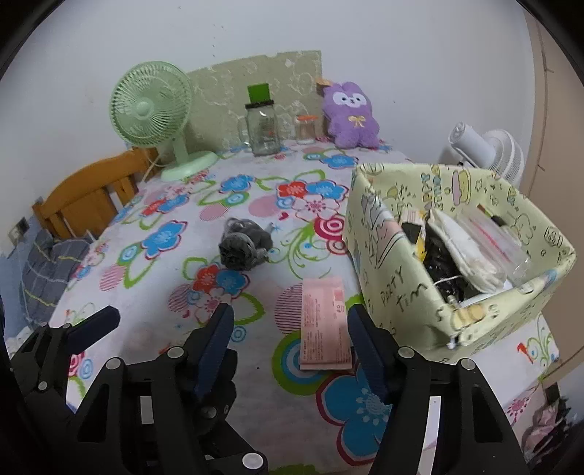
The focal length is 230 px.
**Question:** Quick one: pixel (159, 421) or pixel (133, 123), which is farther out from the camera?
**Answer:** pixel (133, 123)

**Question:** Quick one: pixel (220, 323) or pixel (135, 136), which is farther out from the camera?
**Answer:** pixel (135, 136)

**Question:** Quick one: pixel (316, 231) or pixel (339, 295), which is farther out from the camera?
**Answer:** pixel (316, 231)

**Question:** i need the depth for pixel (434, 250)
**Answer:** ~6.6 inches

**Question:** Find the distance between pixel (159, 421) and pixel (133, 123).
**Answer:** ~22.0 inches

